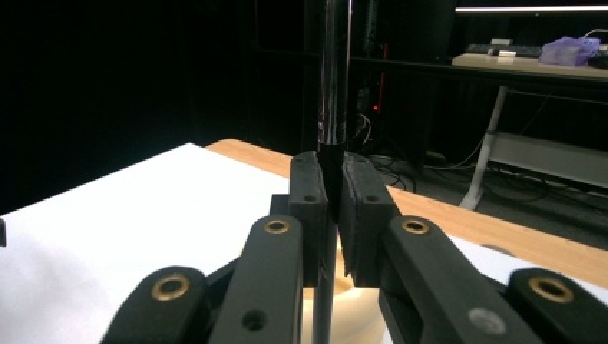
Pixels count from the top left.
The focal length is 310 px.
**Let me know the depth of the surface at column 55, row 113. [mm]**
around 973 mm

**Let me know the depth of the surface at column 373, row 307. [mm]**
around 175 mm

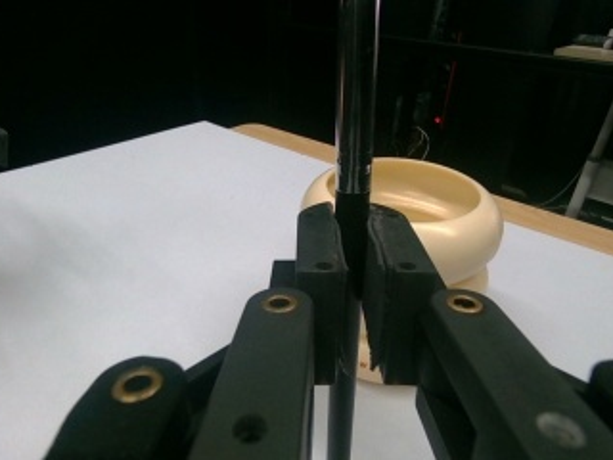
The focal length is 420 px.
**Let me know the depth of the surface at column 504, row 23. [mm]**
around 1538 mm

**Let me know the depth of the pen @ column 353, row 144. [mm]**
around 90 mm

